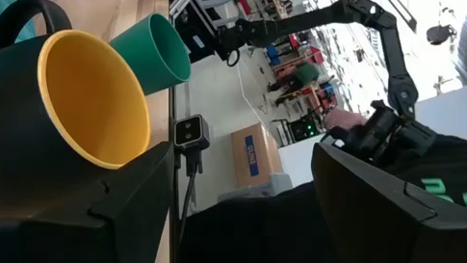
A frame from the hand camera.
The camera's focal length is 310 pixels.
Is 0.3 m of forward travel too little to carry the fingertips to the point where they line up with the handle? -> no
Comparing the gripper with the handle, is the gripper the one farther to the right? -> yes
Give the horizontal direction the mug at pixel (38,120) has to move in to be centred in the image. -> right
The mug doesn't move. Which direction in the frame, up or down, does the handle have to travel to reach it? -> down
